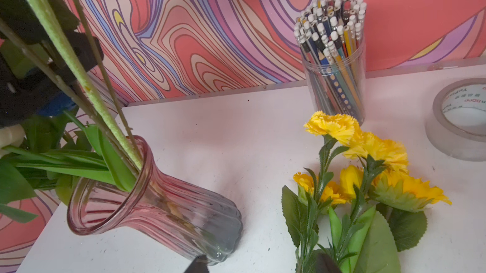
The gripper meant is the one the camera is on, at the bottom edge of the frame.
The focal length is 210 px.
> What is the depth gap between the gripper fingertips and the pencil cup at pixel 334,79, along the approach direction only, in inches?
About 9.4 inches
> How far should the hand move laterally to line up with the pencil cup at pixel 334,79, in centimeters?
Right: 9.7 centimeters
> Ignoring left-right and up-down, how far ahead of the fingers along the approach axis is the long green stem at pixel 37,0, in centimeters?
About 7.2 centimeters
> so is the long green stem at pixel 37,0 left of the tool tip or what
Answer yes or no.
Yes
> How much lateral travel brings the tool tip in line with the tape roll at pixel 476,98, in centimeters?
Right: 30.8 centimeters
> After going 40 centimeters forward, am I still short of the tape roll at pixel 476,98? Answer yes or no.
No
